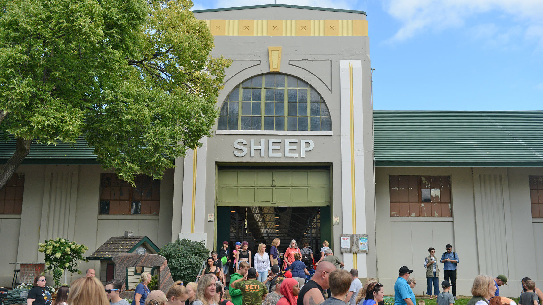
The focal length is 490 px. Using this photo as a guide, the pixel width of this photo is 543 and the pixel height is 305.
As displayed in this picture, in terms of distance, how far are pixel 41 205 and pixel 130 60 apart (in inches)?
308

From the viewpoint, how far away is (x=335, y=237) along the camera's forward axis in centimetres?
1703

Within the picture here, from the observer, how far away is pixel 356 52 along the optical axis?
18.4m

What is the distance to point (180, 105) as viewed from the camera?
14.2m

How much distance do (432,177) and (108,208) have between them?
12900 millimetres

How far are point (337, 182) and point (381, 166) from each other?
1975 mm

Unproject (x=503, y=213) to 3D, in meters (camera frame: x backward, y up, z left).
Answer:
(-18.92, -2.35, -8.96)

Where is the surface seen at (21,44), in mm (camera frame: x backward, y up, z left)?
(-12000, 2649, 6122)

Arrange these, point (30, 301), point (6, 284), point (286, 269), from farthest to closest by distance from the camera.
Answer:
point (6, 284) → point (286, 269) → point (30, 301)

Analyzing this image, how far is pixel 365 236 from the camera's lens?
16.9 metres

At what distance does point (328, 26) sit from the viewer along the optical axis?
61.1ft

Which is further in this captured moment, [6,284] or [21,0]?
[6,284]

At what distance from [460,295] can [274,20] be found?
12309mm

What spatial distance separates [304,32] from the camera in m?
18.5

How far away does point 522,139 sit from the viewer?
19688mm

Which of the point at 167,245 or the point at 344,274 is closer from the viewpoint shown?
the point at 344,274

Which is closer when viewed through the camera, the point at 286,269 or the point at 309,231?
the point at 286,269

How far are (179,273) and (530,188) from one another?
13.9 m

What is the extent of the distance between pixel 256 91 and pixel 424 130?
7.41 m

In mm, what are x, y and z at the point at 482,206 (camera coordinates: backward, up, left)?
(-19031, -2101, -8205)

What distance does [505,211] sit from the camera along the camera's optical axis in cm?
1892

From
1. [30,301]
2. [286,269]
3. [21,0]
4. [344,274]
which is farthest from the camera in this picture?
[286,269]

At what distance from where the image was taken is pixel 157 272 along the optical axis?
13.4 m
